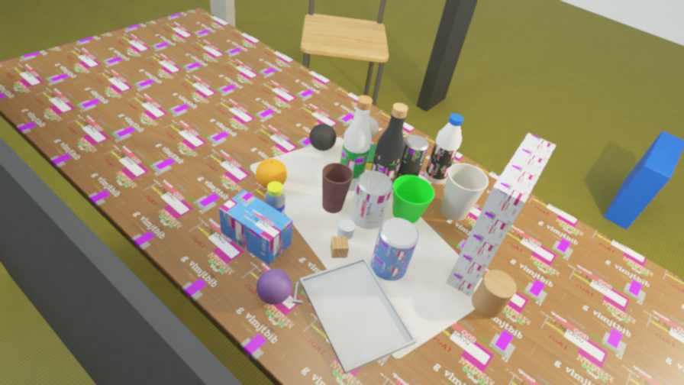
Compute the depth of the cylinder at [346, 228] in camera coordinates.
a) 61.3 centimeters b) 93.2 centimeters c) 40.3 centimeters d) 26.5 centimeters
b
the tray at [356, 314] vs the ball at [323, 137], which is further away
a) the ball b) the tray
a
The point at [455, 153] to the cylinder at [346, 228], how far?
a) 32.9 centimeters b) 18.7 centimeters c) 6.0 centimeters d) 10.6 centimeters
a
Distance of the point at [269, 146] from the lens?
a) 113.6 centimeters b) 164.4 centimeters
a
